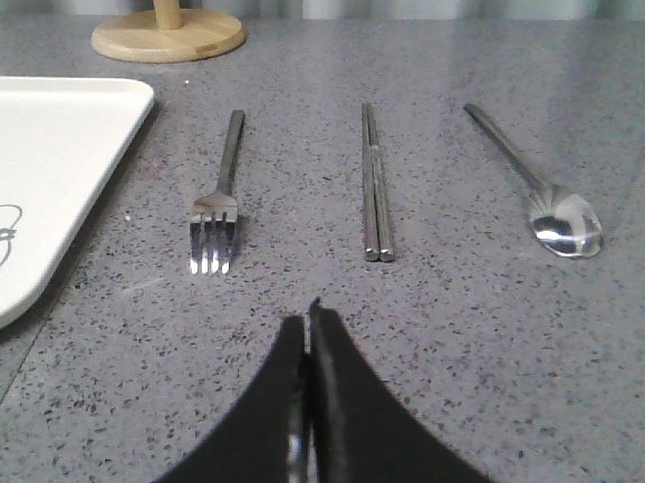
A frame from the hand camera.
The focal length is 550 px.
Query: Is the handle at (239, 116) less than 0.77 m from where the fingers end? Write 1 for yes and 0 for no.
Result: 1
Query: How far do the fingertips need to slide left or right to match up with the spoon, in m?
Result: 0.133 m right
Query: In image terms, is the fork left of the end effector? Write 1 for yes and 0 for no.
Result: 1
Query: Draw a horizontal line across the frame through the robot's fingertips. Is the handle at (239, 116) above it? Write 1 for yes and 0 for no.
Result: 1
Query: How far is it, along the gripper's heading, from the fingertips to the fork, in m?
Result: 0.163 m
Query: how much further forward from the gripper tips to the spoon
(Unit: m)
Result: 0.168 m
